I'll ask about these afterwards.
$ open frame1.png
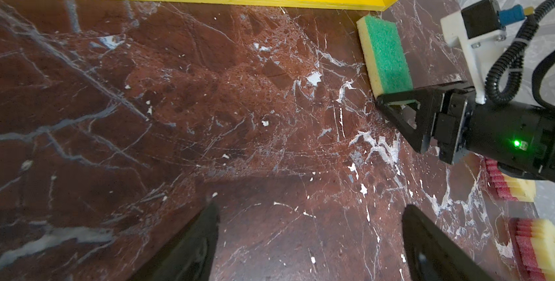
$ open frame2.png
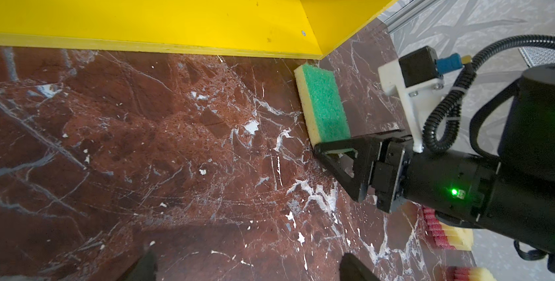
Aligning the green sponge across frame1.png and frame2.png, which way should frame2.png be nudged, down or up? up
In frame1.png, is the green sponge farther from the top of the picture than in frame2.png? no
